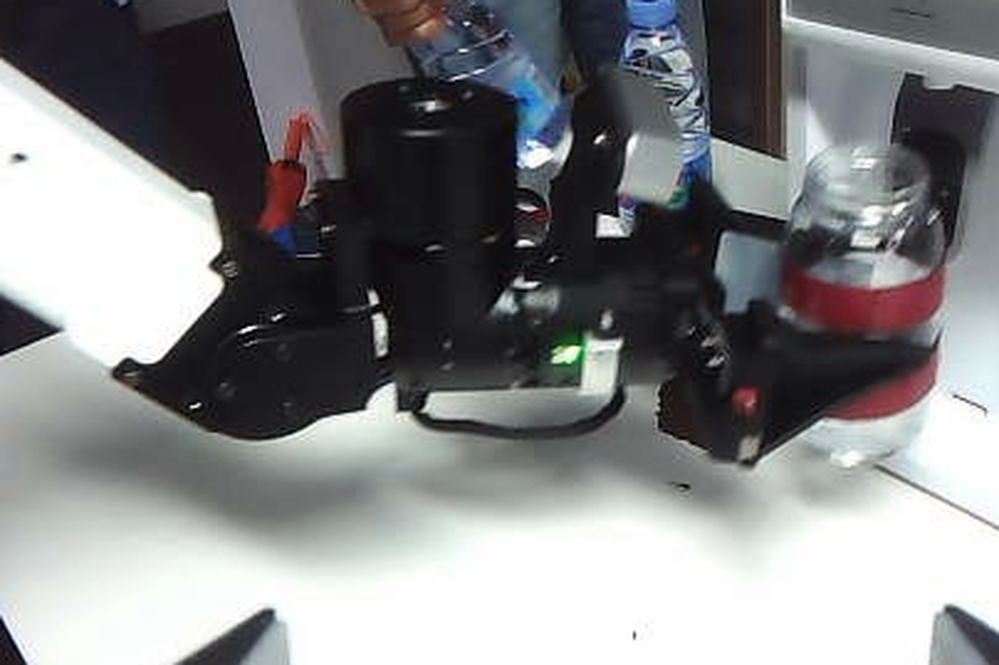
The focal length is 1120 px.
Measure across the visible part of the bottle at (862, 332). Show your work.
True span: about 12.9 cm
Opposite edges: (862, 147), (862, 463)
Span in the image = 463 - 147 = 316 px
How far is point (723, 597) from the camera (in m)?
0.499
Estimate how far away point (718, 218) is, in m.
0.454
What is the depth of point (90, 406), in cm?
67.1
